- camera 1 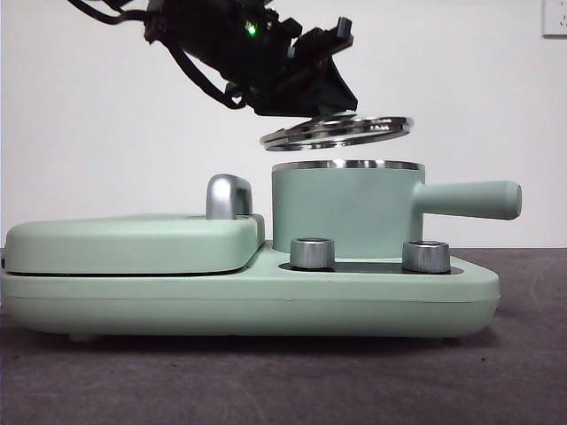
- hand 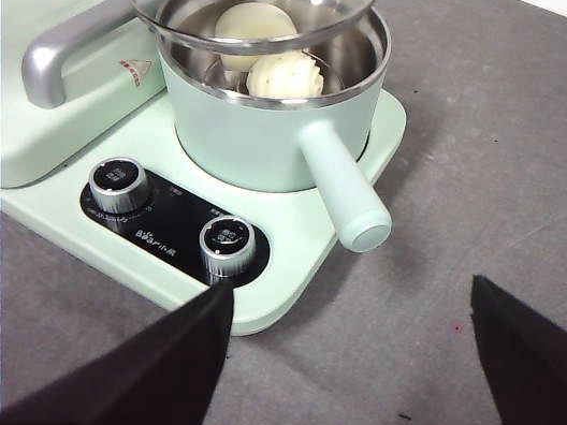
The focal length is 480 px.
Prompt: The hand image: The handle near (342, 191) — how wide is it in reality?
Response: 28 mm

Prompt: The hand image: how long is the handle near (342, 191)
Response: 87 mm

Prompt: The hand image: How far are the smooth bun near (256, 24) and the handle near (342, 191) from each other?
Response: 160 mm

